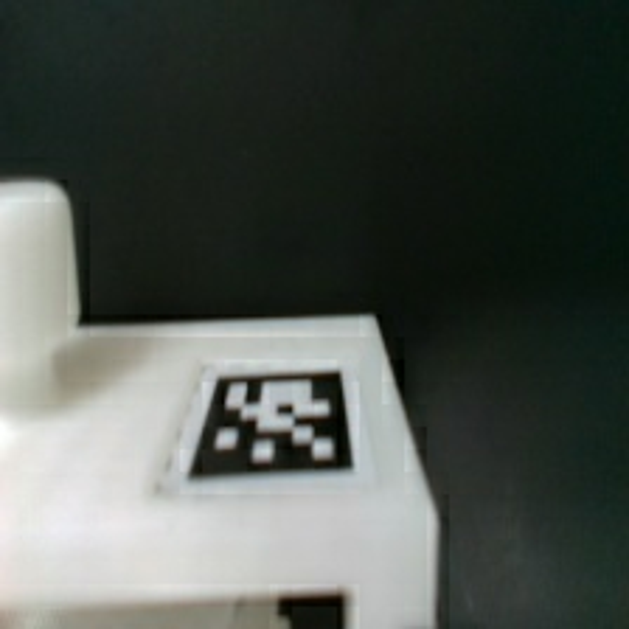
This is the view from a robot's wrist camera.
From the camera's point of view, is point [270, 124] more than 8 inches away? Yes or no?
No

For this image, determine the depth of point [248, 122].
Seen from the camera, point [248, 122] lies at a depth of 3.6 inches.

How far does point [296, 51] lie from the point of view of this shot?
Point [296, 51] is at a depth of 3.6 inches.

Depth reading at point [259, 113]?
The camera is separated from point [259, 113] by 3.6 inches.

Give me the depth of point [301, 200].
Seen from the camera, point [301, 200] lies at a depth of 3.7 inches.

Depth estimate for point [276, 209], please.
The distance between the camera and point [276, 209] comes out to 3.7 inches.

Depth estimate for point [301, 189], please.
In this image, the depth of point [301, 189] is roughly 3.7 inches.

